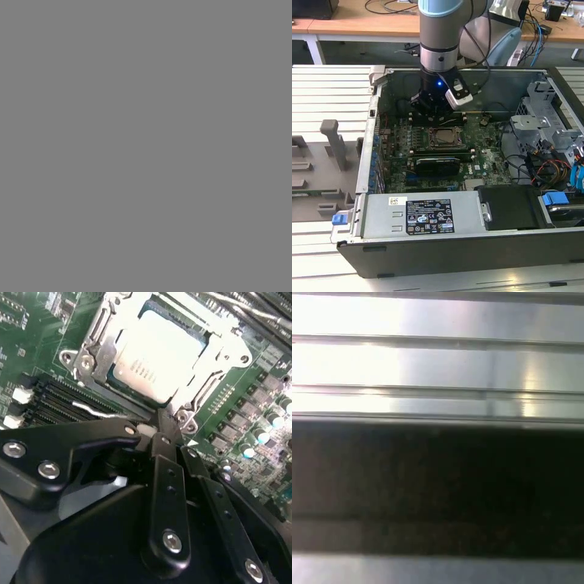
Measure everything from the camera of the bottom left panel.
Where along the depth axis is the motherboard socket seen at 89,353, counting from the camera? Use cm. Approx. 14.3 cm.
Where along the depth axis is the cpu seen at 156,356, counting from the camera? Use cm. Approx. 14.1 cm.
Where along the depth axis is point 258,508, counting from the camera? Use cm. Approx. 10.4 cm.
Where along the depth axis is point 92,364, counting from the camera? Use cm. Approx. 14.5 cm.
Where along the depth axis is point 28,328, counting from the camera? Use cm. Approx. 14.1 cm.
